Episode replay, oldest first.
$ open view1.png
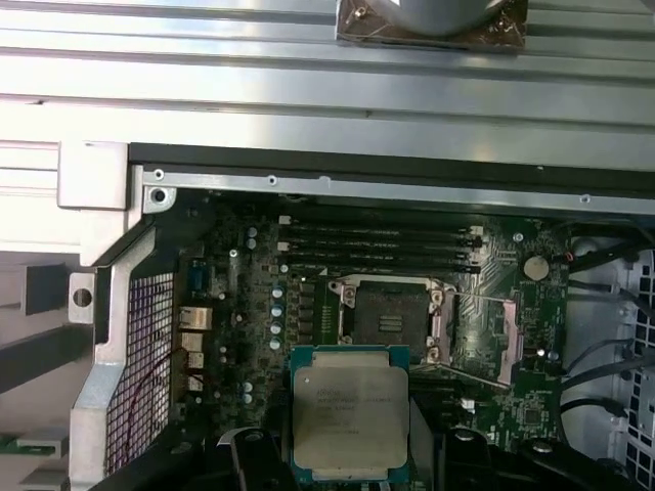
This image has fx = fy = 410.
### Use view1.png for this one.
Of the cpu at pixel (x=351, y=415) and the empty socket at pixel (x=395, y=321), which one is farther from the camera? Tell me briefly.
I'd go with the empty socket.

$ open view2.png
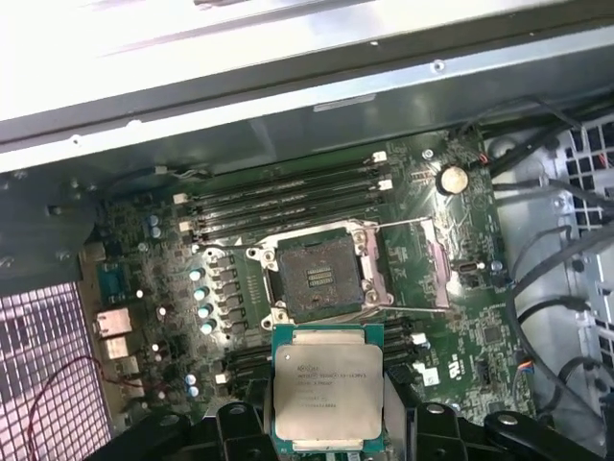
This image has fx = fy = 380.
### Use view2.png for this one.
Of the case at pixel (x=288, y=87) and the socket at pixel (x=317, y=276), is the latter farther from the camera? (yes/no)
yes

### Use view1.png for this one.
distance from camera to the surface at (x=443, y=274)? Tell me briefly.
It's about 32.8 cm away.

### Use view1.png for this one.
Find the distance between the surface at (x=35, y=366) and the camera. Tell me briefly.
Around 29.7 cm.

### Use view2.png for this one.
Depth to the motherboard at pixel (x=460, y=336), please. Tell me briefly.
Somewhere near 29.4 cm.

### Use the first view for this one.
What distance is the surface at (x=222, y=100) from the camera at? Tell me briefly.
Its depth is about 34.7 cm.

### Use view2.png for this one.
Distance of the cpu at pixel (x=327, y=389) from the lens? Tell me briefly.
The camera is 15.0 cm from the cpu at pixel (x=327, y=389).

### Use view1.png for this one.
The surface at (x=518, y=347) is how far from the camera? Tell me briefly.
The camera is 27.0 cm from the surface at (x=518, y=347).

